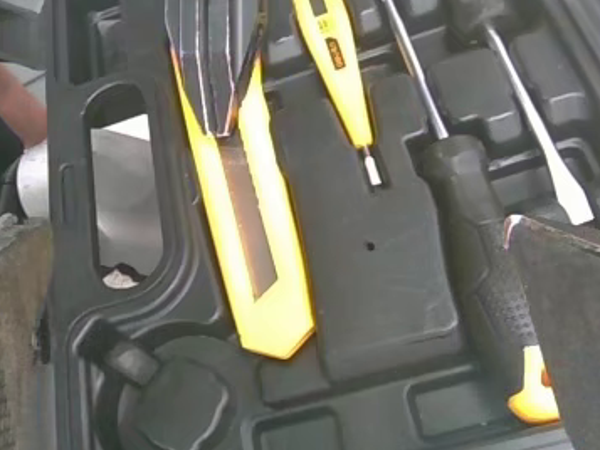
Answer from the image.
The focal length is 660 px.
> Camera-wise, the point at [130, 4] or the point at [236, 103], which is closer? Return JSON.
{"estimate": "point at [236, 103]"}
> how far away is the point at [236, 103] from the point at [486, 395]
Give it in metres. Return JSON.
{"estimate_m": 0.114}
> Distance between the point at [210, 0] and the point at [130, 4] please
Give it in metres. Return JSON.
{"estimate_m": 0.067}
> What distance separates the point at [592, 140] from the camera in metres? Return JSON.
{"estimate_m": 0.200}
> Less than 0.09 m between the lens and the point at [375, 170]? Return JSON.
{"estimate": false}
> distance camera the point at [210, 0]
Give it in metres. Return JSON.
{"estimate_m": 0.209}
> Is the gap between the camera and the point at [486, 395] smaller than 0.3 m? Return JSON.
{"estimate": true}
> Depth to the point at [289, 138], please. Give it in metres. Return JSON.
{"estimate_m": 0.221}
